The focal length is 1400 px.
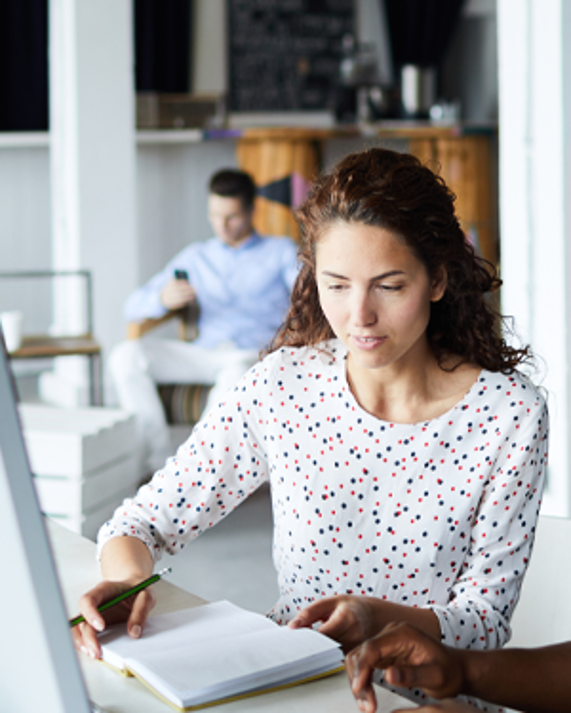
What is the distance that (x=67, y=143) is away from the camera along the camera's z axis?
20.1 ft

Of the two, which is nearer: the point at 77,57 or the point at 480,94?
the point at 77,57

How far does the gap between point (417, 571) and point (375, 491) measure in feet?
0.37

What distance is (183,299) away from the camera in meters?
4.99

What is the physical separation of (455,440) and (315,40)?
7.44m

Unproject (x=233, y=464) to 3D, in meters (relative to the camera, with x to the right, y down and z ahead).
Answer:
(-0.07, 0.14, 1.86)

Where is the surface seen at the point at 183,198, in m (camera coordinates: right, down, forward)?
(-0.58, -0.91, 8.08)

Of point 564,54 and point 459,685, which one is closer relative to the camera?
point 459,685

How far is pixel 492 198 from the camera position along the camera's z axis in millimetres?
7400

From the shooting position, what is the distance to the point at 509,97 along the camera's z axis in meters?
3.66

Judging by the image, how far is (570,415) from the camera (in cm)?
355

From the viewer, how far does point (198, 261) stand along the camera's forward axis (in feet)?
17.1

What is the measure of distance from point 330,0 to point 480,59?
1191 millimetres

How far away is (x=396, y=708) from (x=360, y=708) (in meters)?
0.04

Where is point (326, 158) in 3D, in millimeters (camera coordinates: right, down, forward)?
(214, -1039, 7331)

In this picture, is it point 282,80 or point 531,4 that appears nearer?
point 531,4

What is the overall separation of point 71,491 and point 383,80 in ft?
18.2

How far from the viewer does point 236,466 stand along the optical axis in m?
1.86

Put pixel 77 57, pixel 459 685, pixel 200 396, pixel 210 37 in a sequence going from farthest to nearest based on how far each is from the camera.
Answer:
1. pixel 210 37
2. pixel 77 57
3. pixel 200 396
4. pixel 459 685

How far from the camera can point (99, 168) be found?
238 inches

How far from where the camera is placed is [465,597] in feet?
5.47

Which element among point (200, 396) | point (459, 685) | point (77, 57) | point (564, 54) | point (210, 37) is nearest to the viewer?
point (459, 685)

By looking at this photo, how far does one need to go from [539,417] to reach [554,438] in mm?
1882
